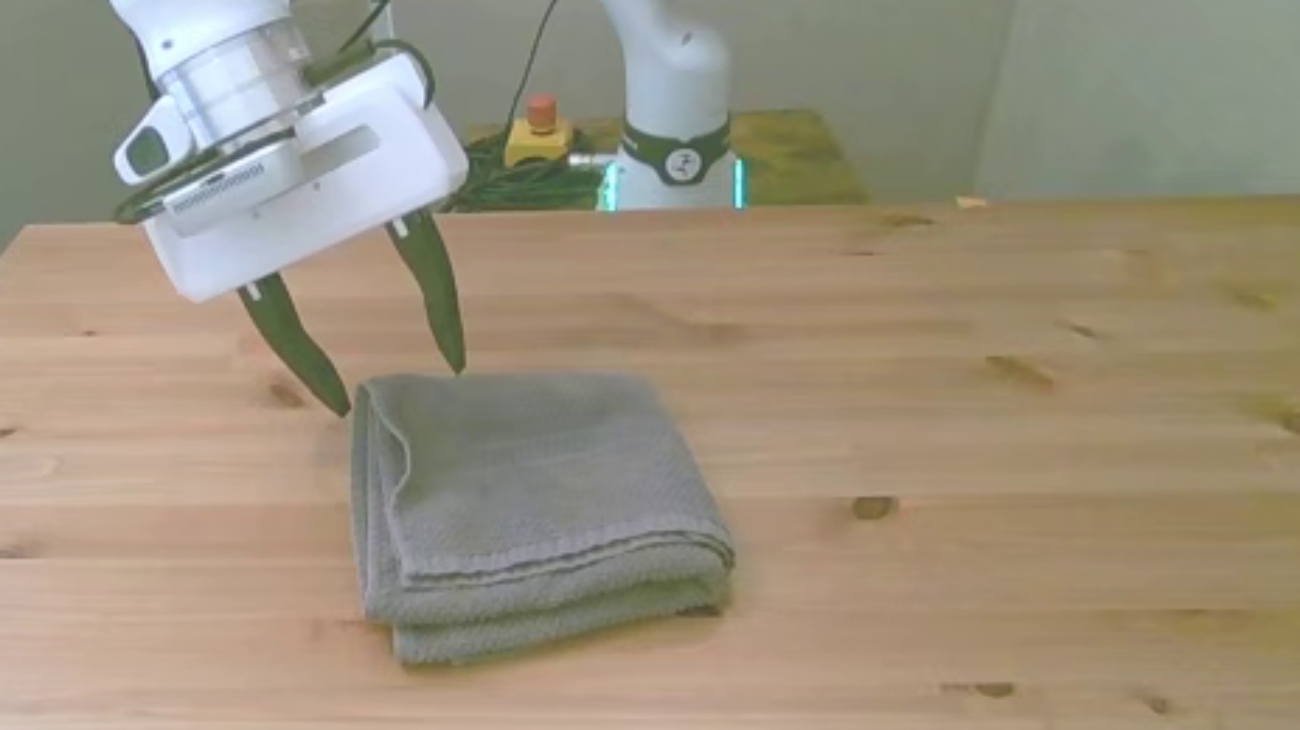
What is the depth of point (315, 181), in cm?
62.4
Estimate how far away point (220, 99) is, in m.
0.59
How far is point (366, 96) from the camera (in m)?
0.60
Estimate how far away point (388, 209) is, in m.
0.62
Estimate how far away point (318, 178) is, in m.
0.62
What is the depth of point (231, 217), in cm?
64.8
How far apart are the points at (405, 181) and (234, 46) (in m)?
0.12
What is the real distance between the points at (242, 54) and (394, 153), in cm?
9.6
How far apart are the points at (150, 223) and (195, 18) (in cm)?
13.5
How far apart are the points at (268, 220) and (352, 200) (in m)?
0.06
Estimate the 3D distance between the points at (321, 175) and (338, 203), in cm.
1.8
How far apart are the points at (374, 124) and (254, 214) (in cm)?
9.8
